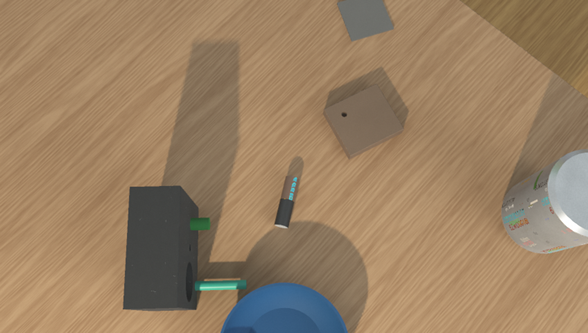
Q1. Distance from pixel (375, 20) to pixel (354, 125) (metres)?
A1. 0.130

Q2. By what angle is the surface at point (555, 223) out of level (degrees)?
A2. 90

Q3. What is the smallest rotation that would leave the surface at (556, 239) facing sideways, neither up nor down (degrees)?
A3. 0

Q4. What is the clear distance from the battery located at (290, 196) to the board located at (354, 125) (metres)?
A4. 0.055

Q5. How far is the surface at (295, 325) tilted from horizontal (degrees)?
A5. 0

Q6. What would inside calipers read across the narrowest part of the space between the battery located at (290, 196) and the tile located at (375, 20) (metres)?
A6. 0.165

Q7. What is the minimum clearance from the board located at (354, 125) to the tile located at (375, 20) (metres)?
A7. 0.059

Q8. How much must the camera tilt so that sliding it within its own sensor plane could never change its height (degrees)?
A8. 16

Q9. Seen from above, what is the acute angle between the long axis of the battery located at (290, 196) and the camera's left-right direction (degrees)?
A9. 77

